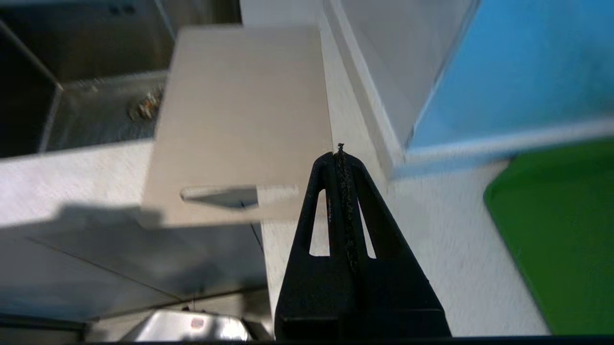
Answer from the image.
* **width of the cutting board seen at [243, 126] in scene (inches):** 10.1
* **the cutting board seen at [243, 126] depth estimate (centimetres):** 45.8
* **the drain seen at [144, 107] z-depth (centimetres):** 73.2
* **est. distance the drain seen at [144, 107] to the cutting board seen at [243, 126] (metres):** 0.415
